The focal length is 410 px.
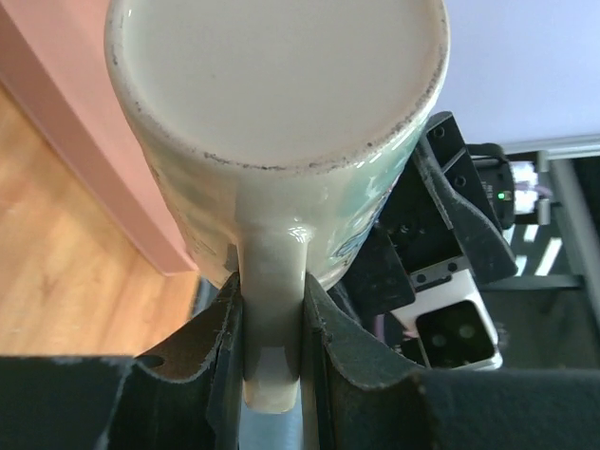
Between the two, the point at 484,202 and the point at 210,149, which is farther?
the point at 484,202

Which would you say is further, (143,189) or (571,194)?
(571,194)

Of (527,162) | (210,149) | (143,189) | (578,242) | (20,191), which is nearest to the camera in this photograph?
(210,149)

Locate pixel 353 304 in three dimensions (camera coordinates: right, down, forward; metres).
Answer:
(0.031, 0.046, 0.238)

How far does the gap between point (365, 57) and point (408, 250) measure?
0.17 meters

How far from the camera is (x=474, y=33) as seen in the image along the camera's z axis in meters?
1.08

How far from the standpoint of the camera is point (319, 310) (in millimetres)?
104

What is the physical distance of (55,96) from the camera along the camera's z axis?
0.910 ft

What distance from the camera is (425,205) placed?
23.0cm

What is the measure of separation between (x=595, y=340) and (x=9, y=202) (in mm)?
4337

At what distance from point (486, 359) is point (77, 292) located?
30.3 centimetres

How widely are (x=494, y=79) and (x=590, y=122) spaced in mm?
384

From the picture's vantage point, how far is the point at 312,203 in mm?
90

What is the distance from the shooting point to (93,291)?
1.129 ft

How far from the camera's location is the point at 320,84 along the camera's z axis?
0.266 ft

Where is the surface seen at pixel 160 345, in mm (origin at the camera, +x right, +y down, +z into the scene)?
(-28, 24, 80)

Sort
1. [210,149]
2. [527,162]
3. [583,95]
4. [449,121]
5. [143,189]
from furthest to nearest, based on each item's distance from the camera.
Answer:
[583,95]
[527,162]
[143,189]
[449,121]
[210,149]

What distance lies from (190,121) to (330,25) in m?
0.04

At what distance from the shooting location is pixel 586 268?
3.62 m

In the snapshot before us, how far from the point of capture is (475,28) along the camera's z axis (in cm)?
106.6

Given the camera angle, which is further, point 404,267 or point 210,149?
point 404,267

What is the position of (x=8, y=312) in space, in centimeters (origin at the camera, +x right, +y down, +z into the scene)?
(-19.9, 6.0, 26.6)

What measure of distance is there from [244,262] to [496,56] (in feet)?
4.07
